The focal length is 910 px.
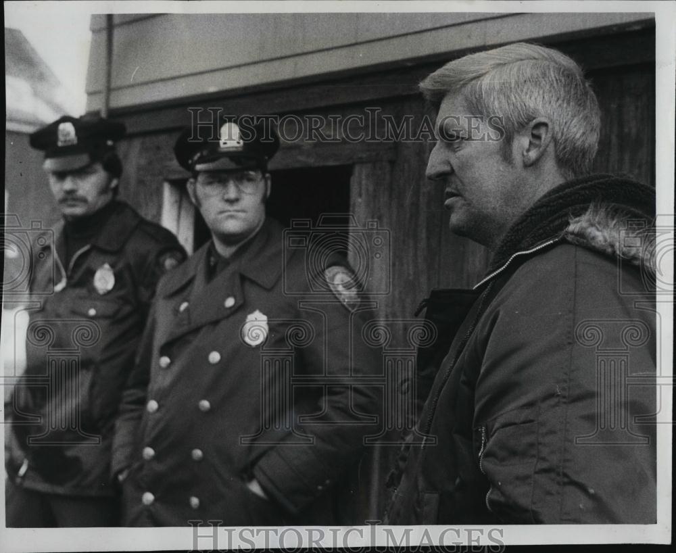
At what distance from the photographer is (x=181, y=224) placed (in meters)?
2.55

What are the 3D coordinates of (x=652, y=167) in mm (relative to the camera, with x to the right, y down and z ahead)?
(834, -289, 2422)

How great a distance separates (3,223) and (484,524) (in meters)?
1.51

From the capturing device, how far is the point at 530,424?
196 centimetres

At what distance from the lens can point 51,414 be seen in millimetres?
2488

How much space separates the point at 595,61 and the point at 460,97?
380mm

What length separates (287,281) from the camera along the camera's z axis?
2463mm

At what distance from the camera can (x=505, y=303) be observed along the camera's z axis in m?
2.09

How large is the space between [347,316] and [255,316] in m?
0.25

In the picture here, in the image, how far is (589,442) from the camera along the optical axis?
1.96 metres

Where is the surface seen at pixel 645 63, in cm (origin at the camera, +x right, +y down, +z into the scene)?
(81, -56, 242)

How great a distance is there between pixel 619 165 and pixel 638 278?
32 cm

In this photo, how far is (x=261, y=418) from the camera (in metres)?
2.41

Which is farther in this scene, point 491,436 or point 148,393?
point 148,393

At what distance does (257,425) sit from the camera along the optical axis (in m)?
2.41

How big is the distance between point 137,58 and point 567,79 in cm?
116

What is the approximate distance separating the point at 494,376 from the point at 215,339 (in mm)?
826

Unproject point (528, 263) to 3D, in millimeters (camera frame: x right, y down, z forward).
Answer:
(442, -29, 2115)

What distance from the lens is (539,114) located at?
7.36ft
